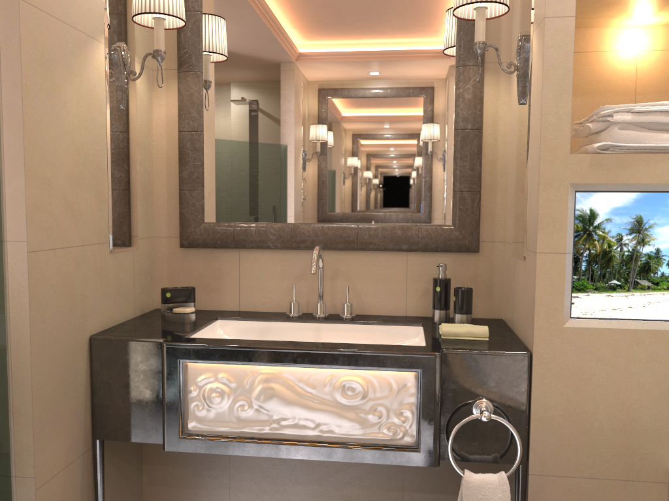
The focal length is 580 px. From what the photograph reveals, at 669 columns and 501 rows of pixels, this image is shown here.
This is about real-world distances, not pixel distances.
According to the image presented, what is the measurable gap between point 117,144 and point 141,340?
2.20 feet

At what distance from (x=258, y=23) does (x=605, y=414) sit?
1740mm

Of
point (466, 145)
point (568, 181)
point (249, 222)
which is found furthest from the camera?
point (249, 222)

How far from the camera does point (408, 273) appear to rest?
215cm

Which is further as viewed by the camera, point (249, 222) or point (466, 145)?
point (249, 222)

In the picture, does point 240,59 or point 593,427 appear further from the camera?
point 240,59

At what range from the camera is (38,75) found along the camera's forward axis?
5.02 feet

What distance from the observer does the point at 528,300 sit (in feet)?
5.62

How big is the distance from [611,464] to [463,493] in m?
0.43

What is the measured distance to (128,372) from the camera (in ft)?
5.85

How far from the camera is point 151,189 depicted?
223 centimetres

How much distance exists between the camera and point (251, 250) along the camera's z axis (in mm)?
2220

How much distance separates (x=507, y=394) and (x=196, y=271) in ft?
4.07

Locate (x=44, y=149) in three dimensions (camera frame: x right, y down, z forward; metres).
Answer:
(-0.78, -0.27, 1.56)

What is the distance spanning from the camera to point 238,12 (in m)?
2.14

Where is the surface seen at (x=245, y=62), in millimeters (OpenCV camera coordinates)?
(-328, -697, 2149)

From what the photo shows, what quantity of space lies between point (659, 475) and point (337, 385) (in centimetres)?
93

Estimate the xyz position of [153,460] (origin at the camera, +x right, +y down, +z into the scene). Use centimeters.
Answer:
(-68, 79, 218)

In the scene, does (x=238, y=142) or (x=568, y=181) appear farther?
(x=238, y=142)

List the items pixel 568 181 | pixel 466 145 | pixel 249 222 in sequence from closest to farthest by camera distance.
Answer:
pixel 568 181 → pixel 466 145 → pixel 249 222

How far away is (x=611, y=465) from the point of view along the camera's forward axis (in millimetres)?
1635

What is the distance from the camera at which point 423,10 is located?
81.1 inches

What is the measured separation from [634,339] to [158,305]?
1.67 metres
